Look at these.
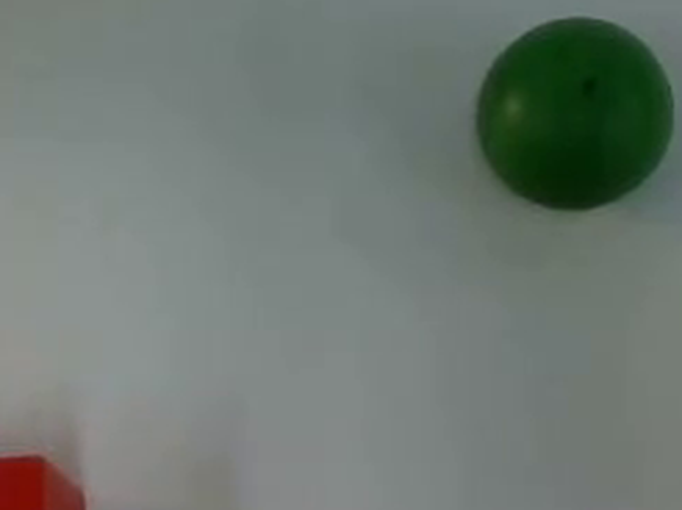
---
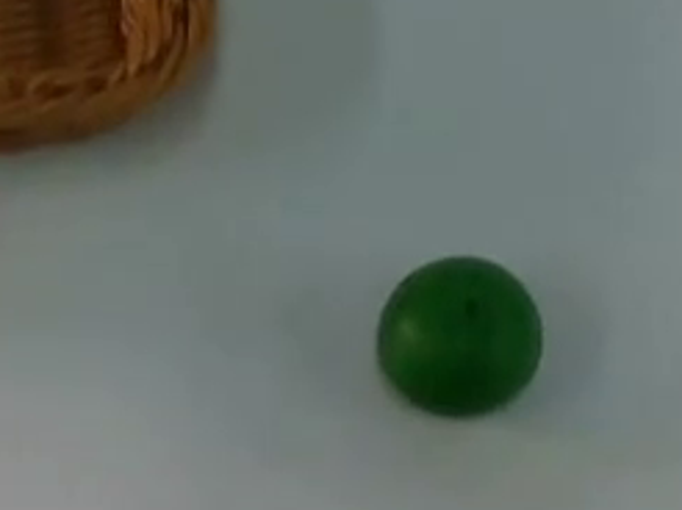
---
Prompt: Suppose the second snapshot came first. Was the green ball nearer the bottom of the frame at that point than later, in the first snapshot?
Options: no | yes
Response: yes

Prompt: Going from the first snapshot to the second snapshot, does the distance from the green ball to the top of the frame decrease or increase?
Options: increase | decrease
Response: increase

